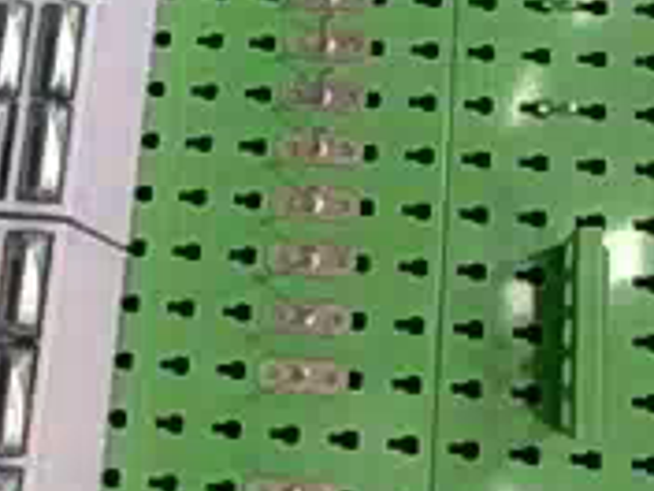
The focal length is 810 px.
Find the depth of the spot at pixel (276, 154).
71.4 cm.

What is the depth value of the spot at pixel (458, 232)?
69.7 cm.

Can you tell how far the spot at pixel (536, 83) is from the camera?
71.4 cm.

